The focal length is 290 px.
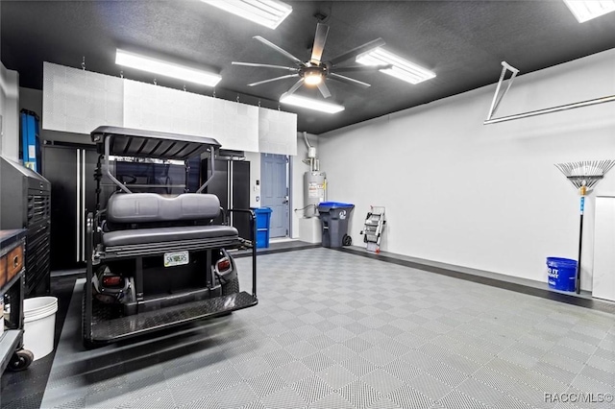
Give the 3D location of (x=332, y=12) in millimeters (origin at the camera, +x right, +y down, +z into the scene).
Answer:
(270, -2041, 3029)

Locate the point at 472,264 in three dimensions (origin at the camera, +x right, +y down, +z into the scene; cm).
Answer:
(295, 107, 512)

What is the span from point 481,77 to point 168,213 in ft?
16.4

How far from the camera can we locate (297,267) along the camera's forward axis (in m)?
5.17

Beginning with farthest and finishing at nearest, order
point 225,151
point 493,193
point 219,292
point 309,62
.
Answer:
point 225,151, point 493,193, point 309,62, point 219,292

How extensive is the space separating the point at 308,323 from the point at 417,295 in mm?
1647

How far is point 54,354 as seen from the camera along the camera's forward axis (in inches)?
88.0

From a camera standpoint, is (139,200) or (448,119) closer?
(139,200)

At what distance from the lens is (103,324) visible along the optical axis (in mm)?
1997

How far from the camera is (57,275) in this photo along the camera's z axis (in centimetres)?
446

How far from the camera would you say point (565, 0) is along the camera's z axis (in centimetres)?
272

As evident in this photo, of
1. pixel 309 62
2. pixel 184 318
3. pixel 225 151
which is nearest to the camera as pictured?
pixel 184 318

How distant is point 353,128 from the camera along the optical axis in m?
7.62

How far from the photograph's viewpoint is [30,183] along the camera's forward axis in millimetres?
2703

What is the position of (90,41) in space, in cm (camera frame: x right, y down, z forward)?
(-272, -204, 359)

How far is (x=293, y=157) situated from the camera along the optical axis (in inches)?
333

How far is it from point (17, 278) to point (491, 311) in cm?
421

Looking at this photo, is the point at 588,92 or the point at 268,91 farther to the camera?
the point at 268,91

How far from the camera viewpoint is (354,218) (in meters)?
7.59

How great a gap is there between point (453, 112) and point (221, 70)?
13.9 feet

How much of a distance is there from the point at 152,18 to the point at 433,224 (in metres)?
5.55

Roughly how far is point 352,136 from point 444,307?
5330 millimetres

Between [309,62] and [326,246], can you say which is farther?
[326,246]
